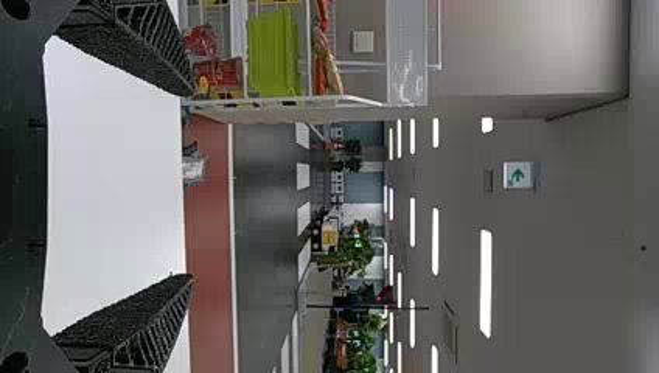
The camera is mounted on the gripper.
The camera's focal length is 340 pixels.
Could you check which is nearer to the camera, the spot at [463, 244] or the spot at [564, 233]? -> the spot at [564, 233]
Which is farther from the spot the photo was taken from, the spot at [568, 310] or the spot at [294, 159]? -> the spot at [294, 159]
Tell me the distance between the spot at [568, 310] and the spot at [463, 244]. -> 2.38 metres
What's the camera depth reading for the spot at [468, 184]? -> 4.70 metres
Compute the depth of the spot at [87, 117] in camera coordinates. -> 0.36 metres
